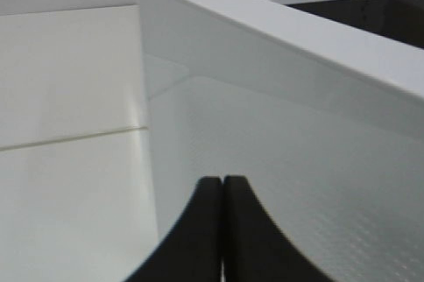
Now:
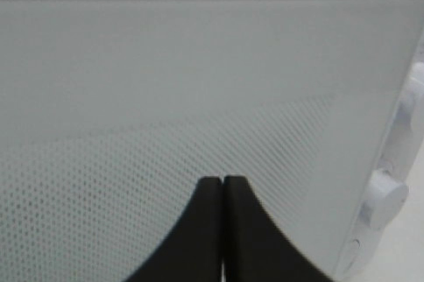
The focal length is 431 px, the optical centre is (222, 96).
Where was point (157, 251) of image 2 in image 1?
on the gripper
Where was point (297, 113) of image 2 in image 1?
out of view
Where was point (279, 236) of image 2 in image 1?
on the gripper
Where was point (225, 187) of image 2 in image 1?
on the gripper
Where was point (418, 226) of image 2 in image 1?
out of view
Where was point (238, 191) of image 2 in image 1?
on the gripper
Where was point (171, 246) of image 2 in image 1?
on the gripper
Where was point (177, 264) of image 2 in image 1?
on the gripper
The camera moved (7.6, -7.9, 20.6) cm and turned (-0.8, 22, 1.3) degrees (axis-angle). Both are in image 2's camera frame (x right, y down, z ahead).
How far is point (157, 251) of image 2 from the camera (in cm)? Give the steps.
In image 1: it moves with the camera, so can't triangulate
Depth by eye ≈ 8.0 cm
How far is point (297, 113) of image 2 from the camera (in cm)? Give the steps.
In image 1: out of view, so can't triangulate
Depth by eye ≈ 16.2 cm
